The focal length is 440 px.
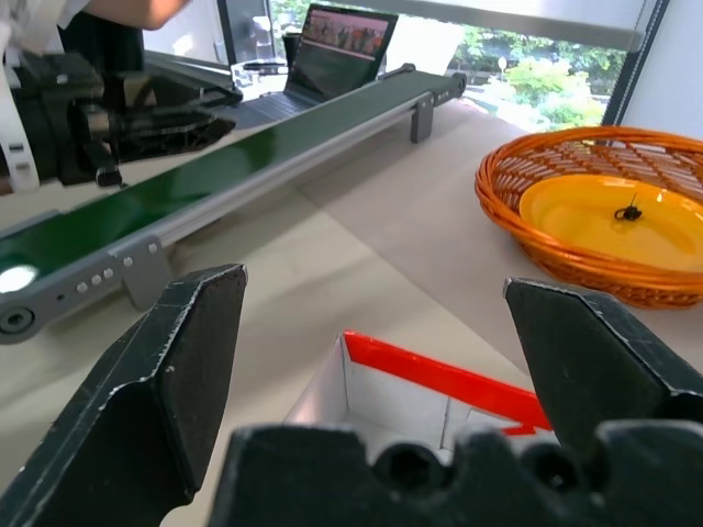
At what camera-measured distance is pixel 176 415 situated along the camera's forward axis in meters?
0.061

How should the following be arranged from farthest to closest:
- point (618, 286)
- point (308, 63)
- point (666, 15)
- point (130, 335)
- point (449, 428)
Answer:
1. point (308, 63)
2. point (666, 15)
3. point (618, 286)
4. point (449, 428)
5. point (130, 335)

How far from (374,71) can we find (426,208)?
470mm

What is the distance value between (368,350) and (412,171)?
0.377 metres

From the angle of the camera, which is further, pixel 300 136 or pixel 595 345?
pixel 300 136

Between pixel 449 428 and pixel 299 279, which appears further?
pixel 299 279

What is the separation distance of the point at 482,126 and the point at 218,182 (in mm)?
484

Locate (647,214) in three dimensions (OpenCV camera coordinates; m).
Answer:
(0.301, -0.051, 0.432)

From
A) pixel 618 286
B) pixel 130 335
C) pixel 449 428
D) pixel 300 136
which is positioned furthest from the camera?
pixel 300 136

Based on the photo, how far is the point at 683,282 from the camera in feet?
0.977

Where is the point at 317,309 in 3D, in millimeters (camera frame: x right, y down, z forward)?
(-26, 40, 388)

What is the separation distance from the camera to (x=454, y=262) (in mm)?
429

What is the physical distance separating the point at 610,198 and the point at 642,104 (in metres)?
0.346

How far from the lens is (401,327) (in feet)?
1.201

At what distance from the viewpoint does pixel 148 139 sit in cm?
31.9

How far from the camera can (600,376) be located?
0.230 feet

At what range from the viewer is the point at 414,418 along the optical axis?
0.888 ft

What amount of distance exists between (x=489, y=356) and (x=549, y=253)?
0.309ft

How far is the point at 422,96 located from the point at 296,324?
0.374 metres

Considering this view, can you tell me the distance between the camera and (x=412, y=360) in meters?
0.243

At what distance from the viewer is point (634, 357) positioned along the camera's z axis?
0.064 meters

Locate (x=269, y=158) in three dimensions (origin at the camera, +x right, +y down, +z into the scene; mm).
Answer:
(-78, -106, 431)

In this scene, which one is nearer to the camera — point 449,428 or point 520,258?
point 449,428
